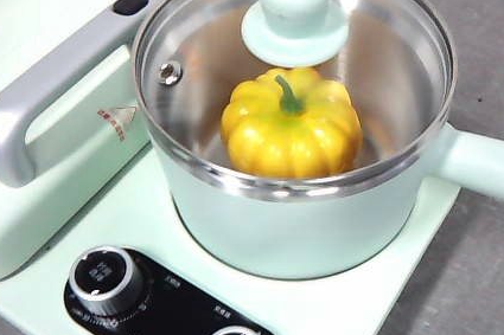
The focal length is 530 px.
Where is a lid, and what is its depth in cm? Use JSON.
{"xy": [294, 13], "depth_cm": 22.4}
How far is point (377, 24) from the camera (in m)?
0.286
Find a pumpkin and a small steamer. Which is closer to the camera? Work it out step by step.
Pumpkin: at (292, 124), depth: about 29.1 cm
Small steamer: at (299, 214), depth: about 24.1 cm
Comparison: 24.1 < 29.1
Closer to the camera: small steamer
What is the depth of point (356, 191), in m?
0.234
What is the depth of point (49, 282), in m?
0.299
